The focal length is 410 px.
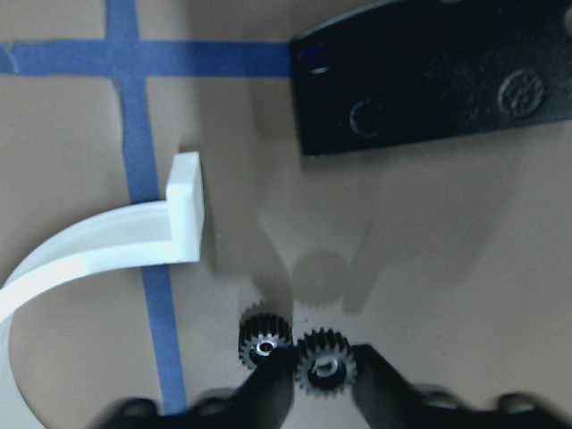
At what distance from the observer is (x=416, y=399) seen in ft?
0.388

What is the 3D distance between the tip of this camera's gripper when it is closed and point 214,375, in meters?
0.048

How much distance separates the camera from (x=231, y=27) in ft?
0.388

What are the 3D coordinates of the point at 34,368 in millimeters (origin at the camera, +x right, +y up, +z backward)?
(-103, -62, -168)

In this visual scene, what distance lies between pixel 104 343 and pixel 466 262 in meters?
0.146

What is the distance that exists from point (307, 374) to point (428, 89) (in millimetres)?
96

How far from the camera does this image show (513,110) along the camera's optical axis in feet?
0.409

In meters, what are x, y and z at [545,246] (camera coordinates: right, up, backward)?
(0.100, -0.012, -0.161)

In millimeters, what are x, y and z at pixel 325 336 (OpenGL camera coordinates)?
(13, -41, -141)

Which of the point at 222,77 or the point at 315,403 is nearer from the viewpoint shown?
the point at 222,77

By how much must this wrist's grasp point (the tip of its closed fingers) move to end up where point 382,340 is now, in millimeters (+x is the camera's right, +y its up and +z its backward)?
(27, 5, -15)

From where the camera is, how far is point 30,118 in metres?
0.125

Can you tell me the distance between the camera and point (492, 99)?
12.3 centimetres

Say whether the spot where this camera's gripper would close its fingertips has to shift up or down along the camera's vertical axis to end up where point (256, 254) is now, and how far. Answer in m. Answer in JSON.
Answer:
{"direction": "up", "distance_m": 0.043}

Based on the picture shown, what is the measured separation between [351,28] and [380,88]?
18 mm

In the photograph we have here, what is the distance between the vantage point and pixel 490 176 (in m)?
0.146

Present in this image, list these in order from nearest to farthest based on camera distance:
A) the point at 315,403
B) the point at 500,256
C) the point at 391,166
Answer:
1. the point at 391,166
2. the point at 500,256
3. the point at 315,403

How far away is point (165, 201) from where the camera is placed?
0.452 ft

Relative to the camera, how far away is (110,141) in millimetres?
130

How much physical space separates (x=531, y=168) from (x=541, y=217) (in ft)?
0.071

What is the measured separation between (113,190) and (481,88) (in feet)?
0.391

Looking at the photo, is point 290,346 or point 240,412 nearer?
point 240,412

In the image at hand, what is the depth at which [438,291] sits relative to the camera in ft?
0.547

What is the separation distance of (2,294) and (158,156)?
62 millimetres

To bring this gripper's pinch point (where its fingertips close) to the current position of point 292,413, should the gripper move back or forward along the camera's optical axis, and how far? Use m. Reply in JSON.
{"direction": "back", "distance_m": 0.053}

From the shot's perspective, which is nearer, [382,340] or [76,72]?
[76,72]

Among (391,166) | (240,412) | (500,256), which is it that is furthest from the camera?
(500,256)
